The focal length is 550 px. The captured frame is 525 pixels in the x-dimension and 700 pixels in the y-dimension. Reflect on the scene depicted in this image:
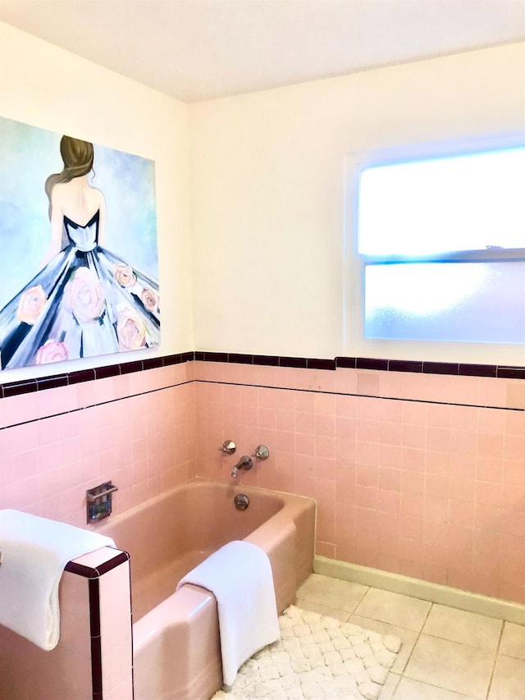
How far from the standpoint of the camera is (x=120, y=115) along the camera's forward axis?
238 cm

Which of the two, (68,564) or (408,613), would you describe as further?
(408,613)

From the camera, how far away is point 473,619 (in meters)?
2.29

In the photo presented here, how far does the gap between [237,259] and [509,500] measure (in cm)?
164

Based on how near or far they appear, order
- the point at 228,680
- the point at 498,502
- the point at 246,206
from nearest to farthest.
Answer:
the point at 228,680
the point at 498,502
the point at 246,206

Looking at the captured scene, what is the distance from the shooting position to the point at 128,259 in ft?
8.04

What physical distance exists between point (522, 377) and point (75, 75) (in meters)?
2.13

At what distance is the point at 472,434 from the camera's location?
229cm

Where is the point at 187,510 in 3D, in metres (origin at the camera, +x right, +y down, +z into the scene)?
(-0.39, 0.83, 2.84)

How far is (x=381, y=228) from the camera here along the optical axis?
8.07 ft

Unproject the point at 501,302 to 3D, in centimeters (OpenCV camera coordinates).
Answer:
(99, -20, 226)

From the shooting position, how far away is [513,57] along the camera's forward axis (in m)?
2.08

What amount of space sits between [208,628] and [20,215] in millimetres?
1593

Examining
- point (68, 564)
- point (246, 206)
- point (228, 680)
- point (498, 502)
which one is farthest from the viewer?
point (246, 206)

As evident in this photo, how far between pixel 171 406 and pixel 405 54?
1.88 m

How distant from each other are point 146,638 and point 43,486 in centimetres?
75

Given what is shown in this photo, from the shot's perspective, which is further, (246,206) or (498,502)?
(246,206)

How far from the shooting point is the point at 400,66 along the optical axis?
2.27 metres

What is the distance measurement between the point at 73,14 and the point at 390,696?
2.55 metres

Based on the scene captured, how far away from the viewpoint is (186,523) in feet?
9.29

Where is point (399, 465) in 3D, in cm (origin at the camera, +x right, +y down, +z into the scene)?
(61, 52, 245)

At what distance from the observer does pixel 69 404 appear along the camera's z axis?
2.21 m

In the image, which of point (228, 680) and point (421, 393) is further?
point (421, 393)
